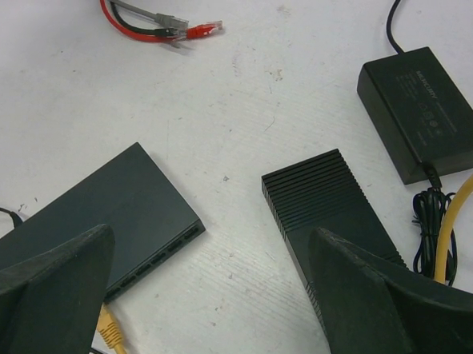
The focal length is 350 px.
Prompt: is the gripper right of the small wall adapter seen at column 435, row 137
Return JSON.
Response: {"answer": false}

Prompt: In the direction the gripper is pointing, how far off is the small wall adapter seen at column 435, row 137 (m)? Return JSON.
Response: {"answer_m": 0.11}

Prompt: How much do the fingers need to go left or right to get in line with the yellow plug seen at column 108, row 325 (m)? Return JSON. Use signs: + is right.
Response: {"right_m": -0.08}

